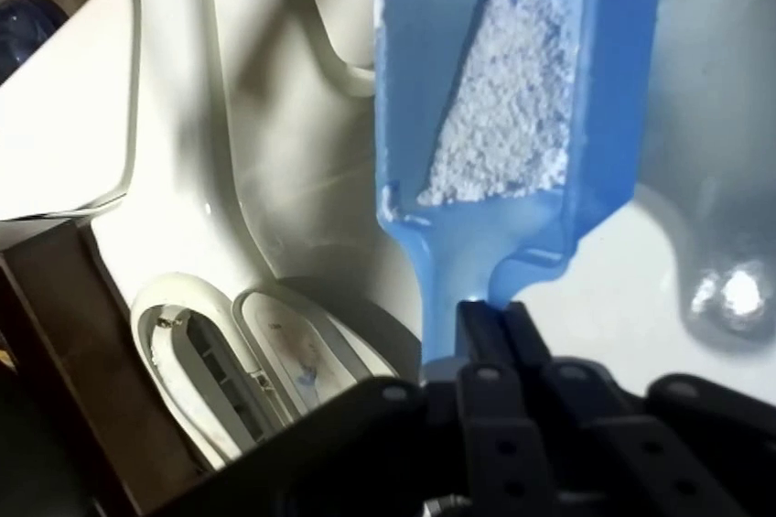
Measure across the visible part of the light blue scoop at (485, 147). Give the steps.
Physical span ≈ 6.6 cm
Opposite edges: (375, 147), (640, 147)
Span in the image = 640 − 375 = 265 px
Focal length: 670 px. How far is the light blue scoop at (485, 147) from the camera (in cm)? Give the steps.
Distance from the camera = focal length × physical span ÷ span in the image = 670 × 6.6 ÷ 265 = 16.7 cm
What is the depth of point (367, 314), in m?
0.32
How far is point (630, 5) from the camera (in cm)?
15.5
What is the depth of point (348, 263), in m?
0.32
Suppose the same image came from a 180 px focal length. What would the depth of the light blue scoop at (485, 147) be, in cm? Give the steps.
Distance from the camera = focal length × physical span ÷ span in the image = 180 × 6.6 ÷ 265 = 4.5 cm
